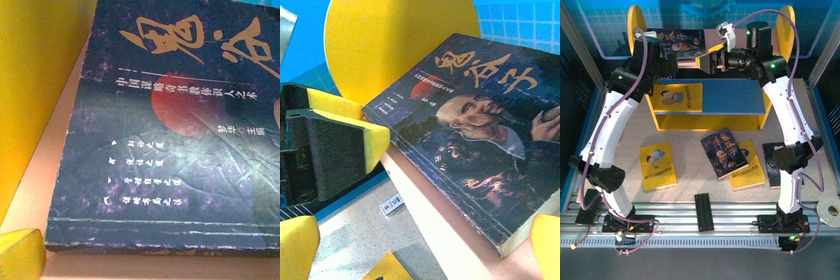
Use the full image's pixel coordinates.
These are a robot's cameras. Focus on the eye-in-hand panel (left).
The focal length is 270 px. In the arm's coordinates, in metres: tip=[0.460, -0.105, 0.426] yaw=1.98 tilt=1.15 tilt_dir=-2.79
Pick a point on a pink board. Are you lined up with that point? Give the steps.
Pink board: at (172, 268)
Where the gripper would land if lowered straight down: (169, 244)
Gap right in the image ≈ 0.003 m
Gap up in the image ≈ -0.005 m
Image right, in the arm's axes = (cos(yaw), sin(yaw)) = (cos(1.98), sin(1.98)) = (-0.398, 0.917)
Image up, in the arm's axes = (-sin(yaw), cos(yaw)) = (-0.917, -0.398)
Move = gap right × image right + gap up × image up = 0.003 × (-0.398, 0.917) + (-0.005) × (-0.917, -0.398) = (0.003, 0.005) m
Target = tip + move = (0.460, -0.105) + (0.003, 0.005) = (0.463, -0.100) m
Distance to move = √(0.003² + 0.005²) = 0.006 m
Lined up (within 0.02 m)? 0.006 < 0.02, so yes
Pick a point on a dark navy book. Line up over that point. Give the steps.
Dark navy book: at (221, 139)
Where the gripper would land if lowered straight down: (169, 244)
Gap right in the image ≈ 0.023 m
Gap up in the image ≈ 0.046 m
Image right, in the arm's axes = (cos(yaw), sin(yaw)) = (cos(1.98), sin(1.98)) = (-0.398, 0.917)
Image up, in the arm's axes = (-sin(yaw), cos(yaw)) = (-0.917, -0.398)
Move = gap right × image right + gap up × image up = 0.023 × (-0.398, 0.917) + 0.046 × (-0.917, -0.398) = (-0.051, 0.003) m
Target = tip + move = (0.460, -0.105) + (-0.051, 0.003) = (0.409, -0.102) m
Distance to move = √((-0.051)² + 0.003²) = 0.051 m
Lined up to begin with (within 0.02 m)? 0.051 ≥ 0.02, so no
